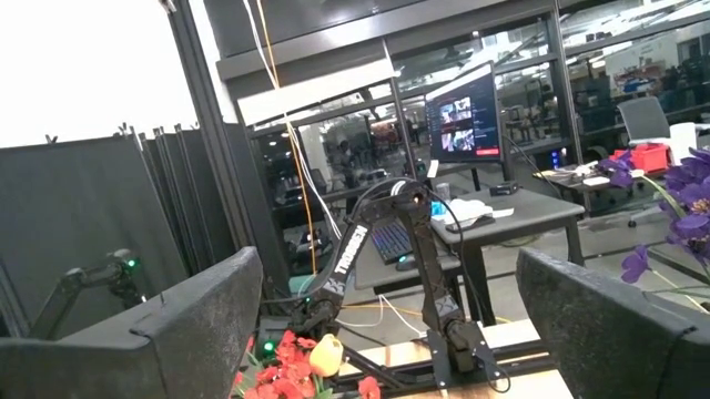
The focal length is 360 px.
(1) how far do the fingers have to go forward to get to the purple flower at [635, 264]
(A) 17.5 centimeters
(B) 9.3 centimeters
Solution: (A)
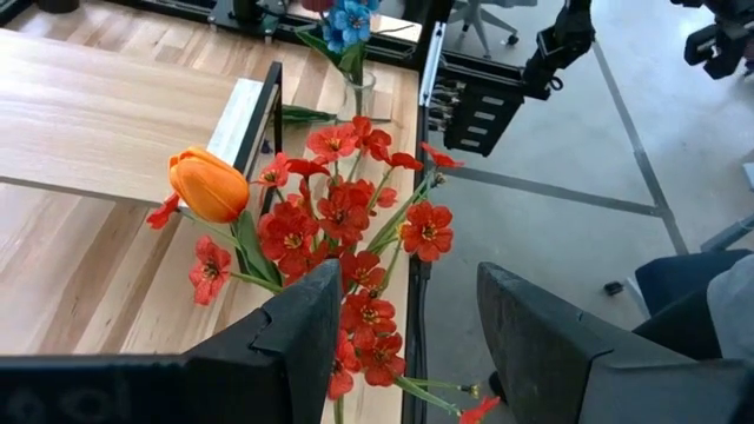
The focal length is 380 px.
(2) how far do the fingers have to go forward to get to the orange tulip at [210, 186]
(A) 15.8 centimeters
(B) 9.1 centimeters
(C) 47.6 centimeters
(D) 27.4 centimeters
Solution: (B)
